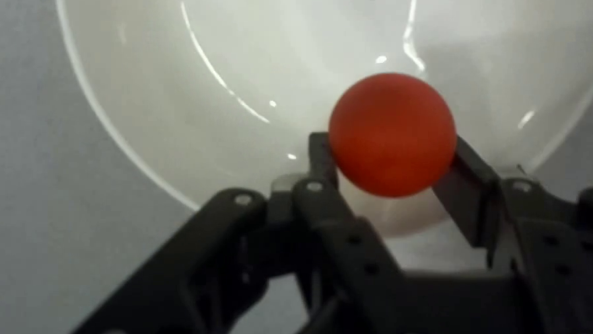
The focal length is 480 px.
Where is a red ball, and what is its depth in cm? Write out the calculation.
Position in the image: (391, 122)
Endpoints: (365, 78), (418, 191)
Size in the image = sqrt((418 - 365)^2 + (191 - 78)^2) = 125 px
True size: about 3.8 cm
Distance = focal length * true size / size in the image = 480 * 3.8 / 125 = 14.6 cm
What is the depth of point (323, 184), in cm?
12.6
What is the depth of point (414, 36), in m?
0.214
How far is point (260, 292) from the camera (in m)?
0.122
